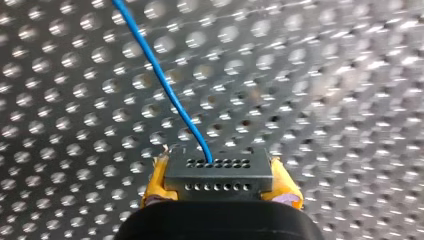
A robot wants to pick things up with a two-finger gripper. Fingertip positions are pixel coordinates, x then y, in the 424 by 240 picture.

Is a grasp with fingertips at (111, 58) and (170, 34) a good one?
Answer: No

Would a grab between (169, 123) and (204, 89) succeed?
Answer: Yes

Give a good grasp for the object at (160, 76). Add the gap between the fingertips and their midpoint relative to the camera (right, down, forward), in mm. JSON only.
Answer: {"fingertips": [[135, 57], [203, 121]], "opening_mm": 51, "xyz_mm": [-24, -21, 167]}

